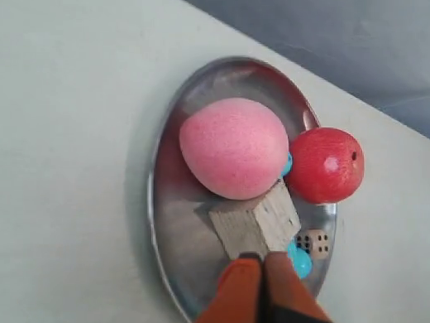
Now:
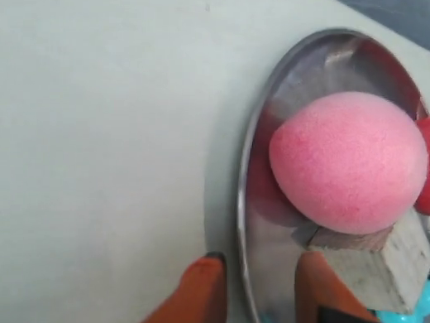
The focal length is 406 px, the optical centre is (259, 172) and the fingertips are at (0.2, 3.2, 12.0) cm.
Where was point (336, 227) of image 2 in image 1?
[224, 193]
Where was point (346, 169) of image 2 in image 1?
[226, 146]
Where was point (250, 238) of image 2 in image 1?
[159, 196]
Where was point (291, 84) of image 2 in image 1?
[202, 92]
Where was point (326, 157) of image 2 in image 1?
[213, 138]
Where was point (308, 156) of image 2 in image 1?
[203, 137]
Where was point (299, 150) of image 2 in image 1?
[197, 133]
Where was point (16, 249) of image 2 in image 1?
out of view
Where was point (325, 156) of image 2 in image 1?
[213, 137]
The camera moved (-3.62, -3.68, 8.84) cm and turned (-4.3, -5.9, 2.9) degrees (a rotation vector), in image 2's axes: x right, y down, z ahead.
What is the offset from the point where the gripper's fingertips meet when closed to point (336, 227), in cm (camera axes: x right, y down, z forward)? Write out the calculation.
Same point in image 1: (224, 193)
Lens distortion: small
Corrected for the turn = (224, 193) rotated by (4.3, 5.9, -2.9) degrees = (266, 163)
Shift in x = 266 - 336 = -70 px
Pixels from centre = 266 - 259 = 7 px
Depth = (focal length * move right - pixels from centre * move ahead) / shift = (406 * (-3.62) - 7 * 8.84) / (-70) = (-1469.72 - 61.88) / (-70) = -1531.6 / (-70) = 21.9 cm
Right of the camera = (x - centre x) * depth / focal length = (336 - 259) * 21.9 / 406 = 4.2 cm
Down from the camera = (y - centre y) * depth / focal length = (227 - 172) * 21.9 / 406 = 3.0 cm
From the fingertips = (right, down, depth) - fingertips = (4.2, 3.0, 21.9) - (0.2, 3.2, 12.0) = (4.0, -0.2, 9.9) cm
Between the fingers? no
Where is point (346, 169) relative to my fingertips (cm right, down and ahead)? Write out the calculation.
Same point in image 1: (226, 146)
Lens distortion: small
Corrected for the turn = (226, 146) rotated by (4.3, 5.9, -2.9) degrees = (266, 116)
Shift in x = 266 - 346 = -80 px
Pixels from centre = 266 - 259 = 7 px
Depth = (focal length * move right - pixels from centre * move ahead) / shift = (406 * (-3.62) - 7 * 8.84) / (-80) = (-1469.72 - 61.88) / (-80) = -1531.6 / (-80) = 19.1 cm
Right of the camera = (x - centre x) * depth / focal length = (346 - 259) * 19.1 / 406 = 4.1 cm
Down from the camera = (y - centre y) * depth / focal length = (169 - 172) * 19.1 / 406 = -0.1 cm
From the fingertips = (right, down, depth) - fingertips = (4.1, -0.1, 19.1) - (0.2, 3.2, 12.0) = (3.9, -3.3, 7.1) cm
Between the fingers? no
